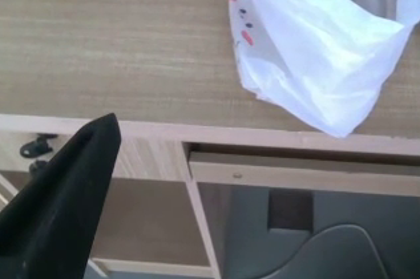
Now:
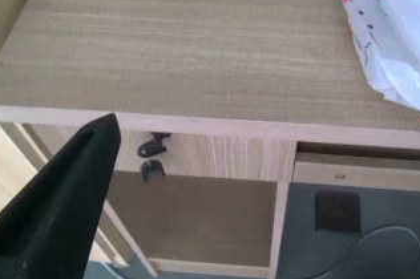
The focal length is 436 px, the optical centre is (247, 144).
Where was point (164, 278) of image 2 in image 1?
[113, 278]
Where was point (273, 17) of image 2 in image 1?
[162, 17]
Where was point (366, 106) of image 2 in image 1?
[238, 106]
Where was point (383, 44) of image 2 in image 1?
[256, 43]
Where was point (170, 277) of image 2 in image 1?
[119, 276]
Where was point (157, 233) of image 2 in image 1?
[103, 233]
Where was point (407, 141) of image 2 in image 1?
[280, 140]
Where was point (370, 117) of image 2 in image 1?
[241, 116]
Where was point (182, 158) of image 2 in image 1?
hidden
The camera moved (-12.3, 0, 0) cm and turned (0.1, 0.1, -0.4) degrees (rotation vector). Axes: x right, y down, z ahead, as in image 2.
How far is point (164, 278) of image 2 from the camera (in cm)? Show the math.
In image 1: (113, 278)
Lens distortion: small
With the camera's turn undone = (113, 278) rotated by (-0.1, -0.1, 0.4) degrees = (111, 278)
Parallax in x = 111 - 164 = -53 px
Pixels from centre = 111 - 247 = -136 px
Depth = (focal length * move right - pixels from centre * move ahead) / parallax = (436 * (-12.3) - (-136) * 0) / (-53) = (-5362.8 - 0) / (-53) = -5362.8 / (-53) = 101.2 cm
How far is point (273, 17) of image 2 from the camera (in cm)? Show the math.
In image 1: (162, 17)
Lens distortion: small
With the camera's turn undone = (162, 17) rotated by (-0.1, -0.1, 0.4) degrees = (162, 17)
Parallax in x = 162 - 273 = -111 px
Pixels from centre = 162 - 247 = -85 px
Depth = (focal length * move right - pixels from centre * move ahead) / parallax = (436 * (-12.3) - (-85) * 0) / (-111) = (-5362.8 - 0) / (-111) = -5362.8 / (-111) = 48.3 cm
